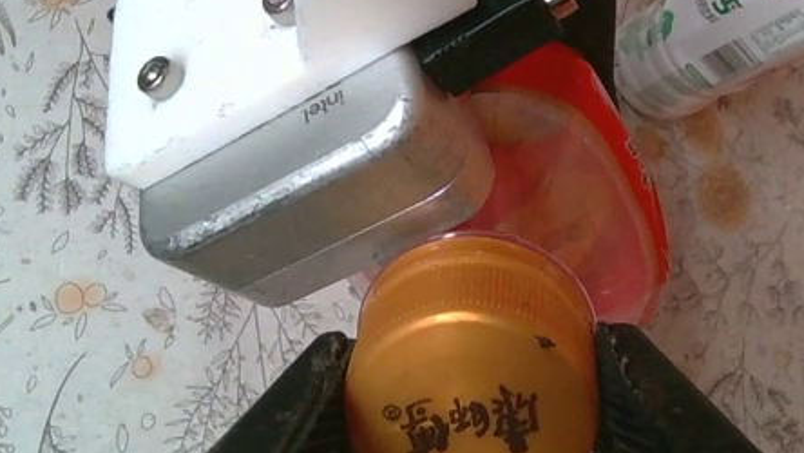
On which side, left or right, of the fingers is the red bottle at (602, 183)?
right
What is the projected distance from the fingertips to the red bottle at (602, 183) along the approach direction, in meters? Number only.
0.026
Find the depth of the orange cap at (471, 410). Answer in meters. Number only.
0.078
